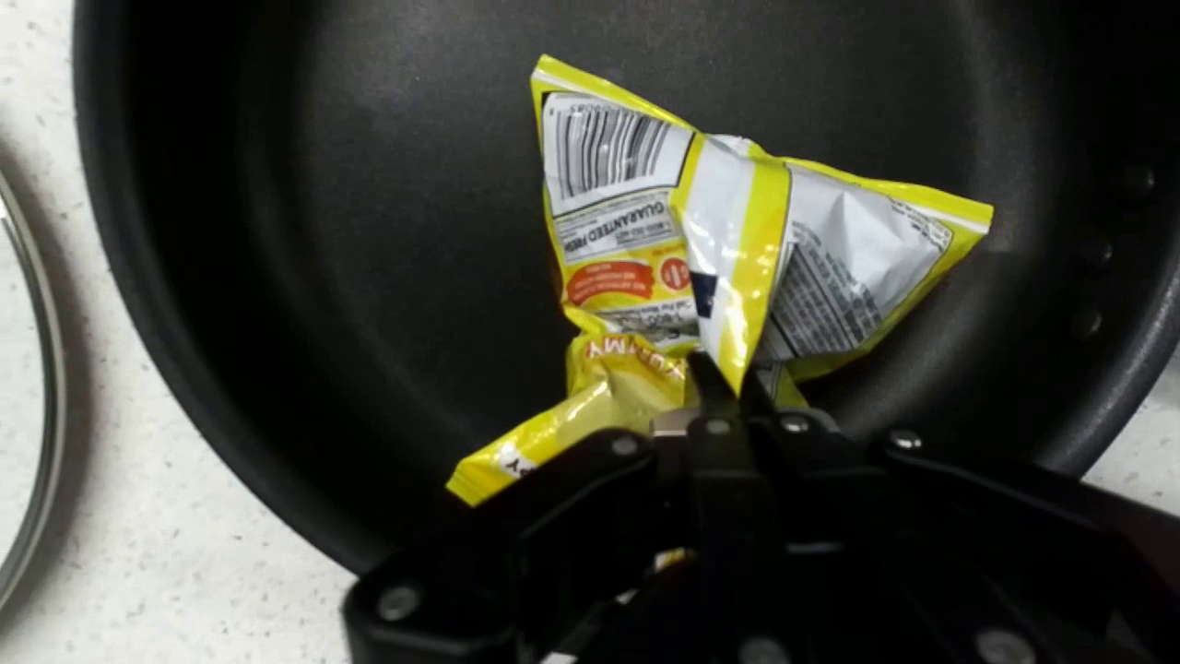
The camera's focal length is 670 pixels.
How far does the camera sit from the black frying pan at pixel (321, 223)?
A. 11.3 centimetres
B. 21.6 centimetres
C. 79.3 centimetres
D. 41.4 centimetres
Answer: B.
